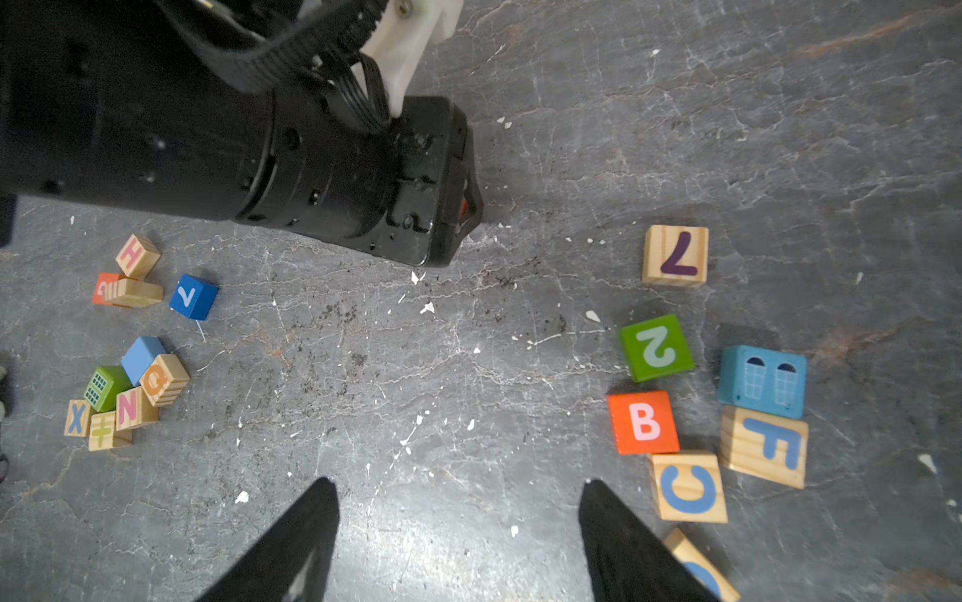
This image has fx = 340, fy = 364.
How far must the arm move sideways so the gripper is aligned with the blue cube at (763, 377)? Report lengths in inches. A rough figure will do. Right: 6in.
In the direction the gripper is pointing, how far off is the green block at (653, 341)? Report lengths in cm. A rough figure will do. 10cm.
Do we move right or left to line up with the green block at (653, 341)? Right.
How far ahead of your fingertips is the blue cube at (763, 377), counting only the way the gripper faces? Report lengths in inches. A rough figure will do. 3in.
